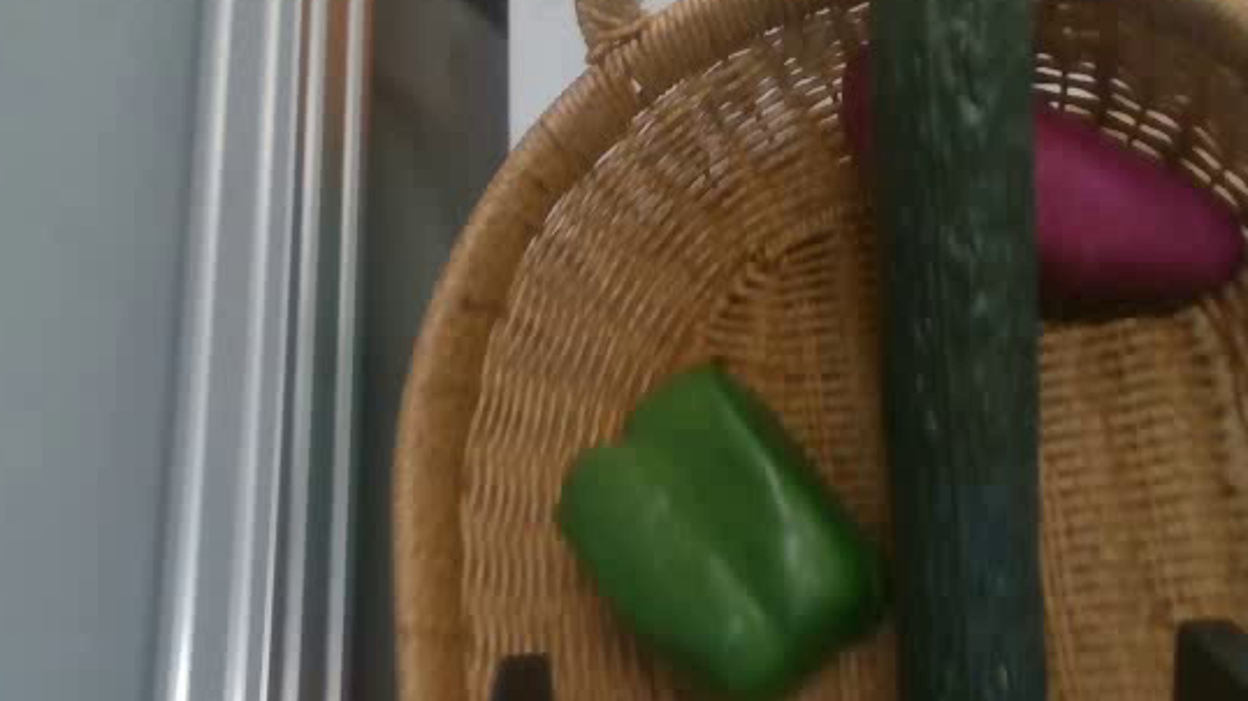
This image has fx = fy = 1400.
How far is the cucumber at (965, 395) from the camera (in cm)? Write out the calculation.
True size ~ 3.5 cm
Edge pixels: (885, 398), (1038, 393)
Size in the image = sqrt((1038 - 885)**2 + (398 - 393)**2) = 153 px
Depth = focal length * true size / size in the image = 1400 * 3.5 / 153 = 32.0 cm
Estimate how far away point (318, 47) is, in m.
0.654
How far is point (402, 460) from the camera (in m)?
0.395
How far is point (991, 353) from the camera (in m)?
0.323
